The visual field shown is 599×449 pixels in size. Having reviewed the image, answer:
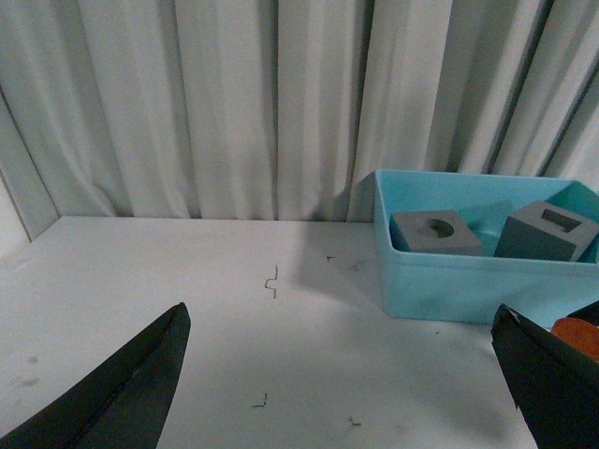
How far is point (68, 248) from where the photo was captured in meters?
0.584

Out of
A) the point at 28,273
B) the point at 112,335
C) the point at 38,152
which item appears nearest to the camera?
the point at 112,335

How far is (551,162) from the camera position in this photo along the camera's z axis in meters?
0.595

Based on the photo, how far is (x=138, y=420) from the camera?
76mm

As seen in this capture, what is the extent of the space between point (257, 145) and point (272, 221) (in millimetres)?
142

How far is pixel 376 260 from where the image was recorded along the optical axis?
564 mm

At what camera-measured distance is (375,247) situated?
1.939 ft

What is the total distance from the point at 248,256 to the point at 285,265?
61 mm

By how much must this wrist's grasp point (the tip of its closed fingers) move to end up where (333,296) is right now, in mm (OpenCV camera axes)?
(37, 67, 397)

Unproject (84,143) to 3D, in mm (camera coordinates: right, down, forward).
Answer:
(-343, -138, 593)

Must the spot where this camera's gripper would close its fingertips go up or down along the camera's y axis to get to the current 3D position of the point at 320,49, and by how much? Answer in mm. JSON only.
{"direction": "up", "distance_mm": 261}

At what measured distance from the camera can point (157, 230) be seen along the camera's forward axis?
631mm

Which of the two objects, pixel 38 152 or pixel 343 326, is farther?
pixel 38 152

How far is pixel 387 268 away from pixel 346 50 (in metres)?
0.296

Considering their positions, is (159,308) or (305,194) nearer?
(159,308)

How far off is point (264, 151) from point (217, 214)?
14.8 centimetres

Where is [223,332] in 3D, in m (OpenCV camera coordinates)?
(-0.090, 0.122, 0.444)

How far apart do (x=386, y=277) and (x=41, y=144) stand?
0.568m

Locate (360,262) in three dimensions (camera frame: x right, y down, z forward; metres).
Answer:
(0.092, 0.049, 0.559)

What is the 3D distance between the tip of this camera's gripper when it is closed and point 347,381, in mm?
320

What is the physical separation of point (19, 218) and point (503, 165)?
779 mm

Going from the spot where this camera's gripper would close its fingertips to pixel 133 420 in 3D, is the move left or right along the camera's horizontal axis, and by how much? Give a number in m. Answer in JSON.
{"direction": "left", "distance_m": 0.042}

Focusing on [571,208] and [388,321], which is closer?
[388,321]

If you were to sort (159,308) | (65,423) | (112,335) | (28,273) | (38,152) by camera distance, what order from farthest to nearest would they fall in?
(38,152)
(28,273)
(159,308)
(112,335)
(65,423)

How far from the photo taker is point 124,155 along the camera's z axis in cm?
58.7

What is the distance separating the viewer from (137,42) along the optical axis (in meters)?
0.497

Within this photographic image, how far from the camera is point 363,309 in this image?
18.83 inches
